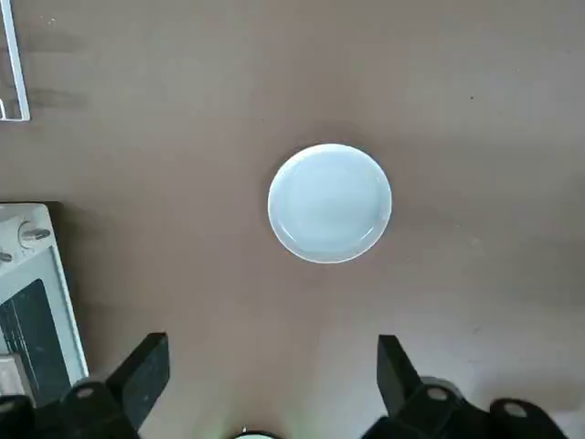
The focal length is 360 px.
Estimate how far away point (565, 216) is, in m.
0.57
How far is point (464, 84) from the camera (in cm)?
50.2
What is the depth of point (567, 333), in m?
0.64
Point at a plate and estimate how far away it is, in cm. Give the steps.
Pixel: (330, 194)
Edges: (268, 203), (391, 203)
Apparent size = 391 - 268 = 123 px
Actual size: about 18.7 cm
Distance from the camera = focal length * actual size / apparent size = 360 * 18.7 / 123 = 54.7 cm
